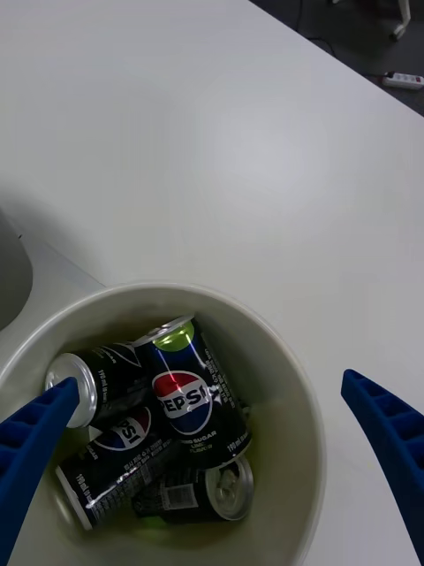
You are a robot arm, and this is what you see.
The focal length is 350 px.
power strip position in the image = [405, 80]
